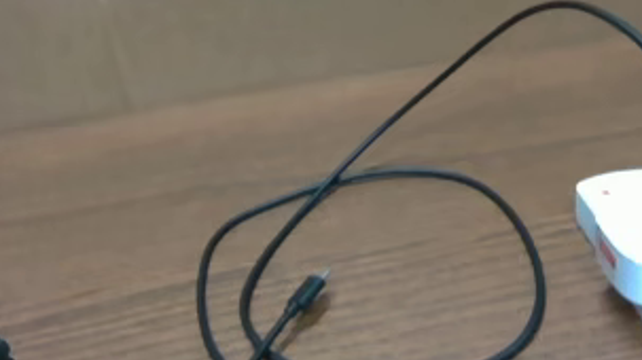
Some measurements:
> closest to cam between the point at [596, 115] and the point at [90, 138]? Return JSON.
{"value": "point at [596, 115]"}
> Depth reading at the point at [418, 234]? [cm] A rough figure will do. Return JSON.
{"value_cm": 42}
> What depth does the camera see the point at [511, 242] at? [cm] A rough figure will do. Return JSON.
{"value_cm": 40}
> How far does the camera sit from the point at [522, 64]? [cm] A rough figure will do. Return JSON.
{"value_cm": 58}
> Give the 3D distance separating the point at [90, 138] and the point at [596, 115]. [cm] A rough figure will do. Return JSON.
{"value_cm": 42}
> Along the viewing direction, how far away is the point at [573, 75]? [cm] A rough figure will do. Return JSON.
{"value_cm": 55}
> Guess how far the point at [117, 64] is from the lens. [cm] A rough figure will do. Return JSON.
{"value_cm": 62}
